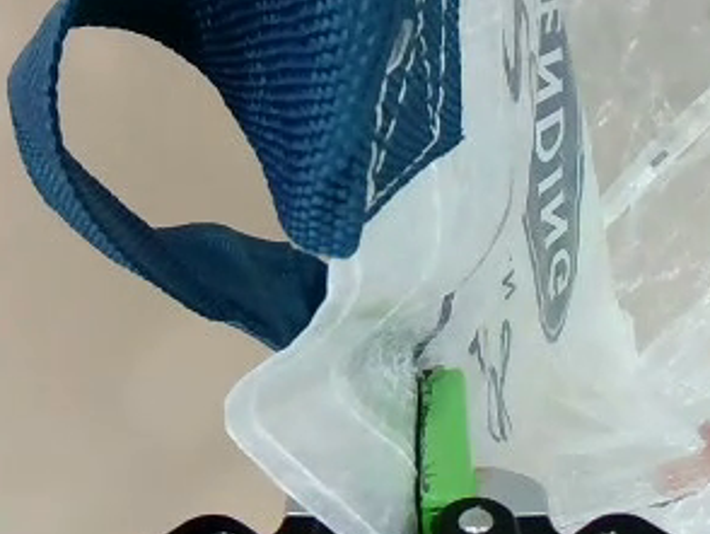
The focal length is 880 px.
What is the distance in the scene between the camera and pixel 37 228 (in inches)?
14.14

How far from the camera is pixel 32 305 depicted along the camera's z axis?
370 millimetres

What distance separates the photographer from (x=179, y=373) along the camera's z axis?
389mm

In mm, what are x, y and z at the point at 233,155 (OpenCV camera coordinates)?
(-51, -46, 363)

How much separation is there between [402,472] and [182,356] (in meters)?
0.280

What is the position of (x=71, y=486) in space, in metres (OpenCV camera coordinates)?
(-0.136, 0.107, 0.399)

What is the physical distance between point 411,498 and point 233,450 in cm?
30.1

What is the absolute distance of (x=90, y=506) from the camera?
1.324 ft

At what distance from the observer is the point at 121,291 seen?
373 mm

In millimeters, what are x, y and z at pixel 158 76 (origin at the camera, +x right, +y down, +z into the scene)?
(-82, -77, 348)

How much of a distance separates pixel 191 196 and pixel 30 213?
0.071 metres

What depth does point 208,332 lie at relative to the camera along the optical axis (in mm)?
385

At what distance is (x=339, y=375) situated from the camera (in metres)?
0.123

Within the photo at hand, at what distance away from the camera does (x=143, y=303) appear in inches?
14.81

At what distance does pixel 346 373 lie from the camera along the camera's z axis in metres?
0.125
